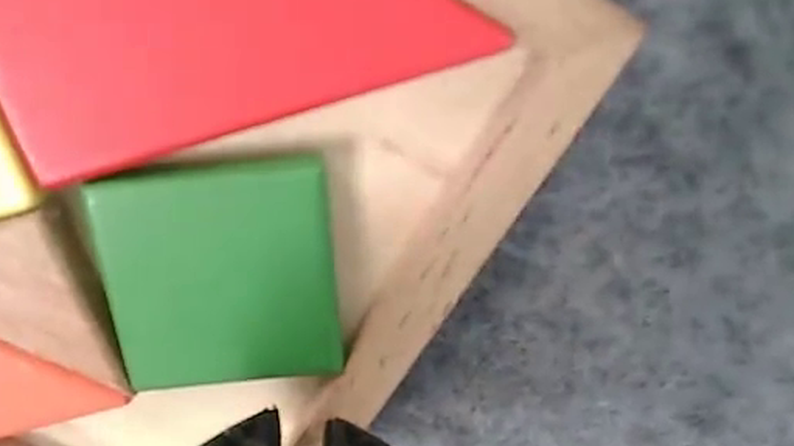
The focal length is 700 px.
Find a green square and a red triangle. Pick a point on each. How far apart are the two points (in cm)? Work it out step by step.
Green square: pixel (213, 252), depth ≈ 10.8 cm
Red triangle: pixel (123, 56), depth ≈ 9.5 cm
Difference across the image ≈ 2.7 cm
Depth difference = 10.8 − 9.5 = 1.3 cm
Total distance = √(difference across the image² + depth difference²) = √(2.7² + 1.3²) = 3.0 cm
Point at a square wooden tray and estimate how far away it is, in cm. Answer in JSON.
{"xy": [437, 157], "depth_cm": 10.6}
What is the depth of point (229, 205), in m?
0.10
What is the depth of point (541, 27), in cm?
9.1
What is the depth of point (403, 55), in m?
0.09
